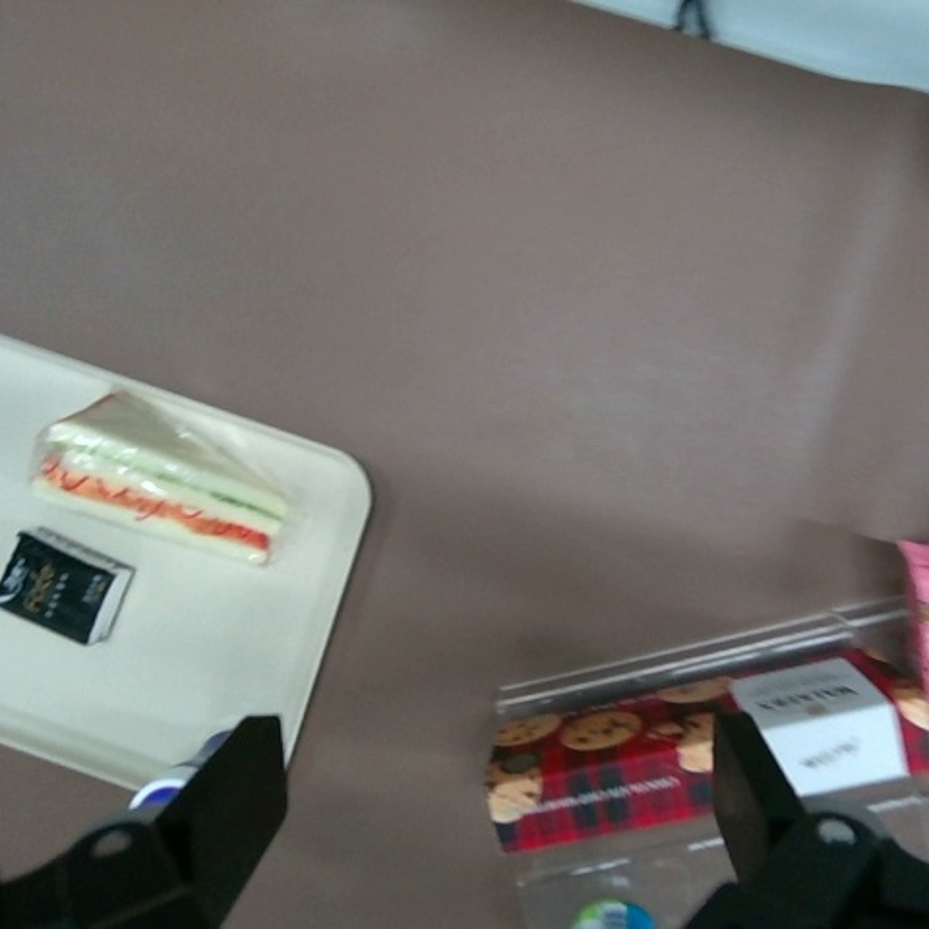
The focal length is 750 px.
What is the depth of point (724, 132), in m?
0.489
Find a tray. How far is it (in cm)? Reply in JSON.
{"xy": [219, 639], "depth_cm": 51.0}
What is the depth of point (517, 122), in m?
0.494
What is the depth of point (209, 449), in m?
0.508
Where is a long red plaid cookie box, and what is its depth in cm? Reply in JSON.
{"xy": [618, 765], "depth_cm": 39.1}
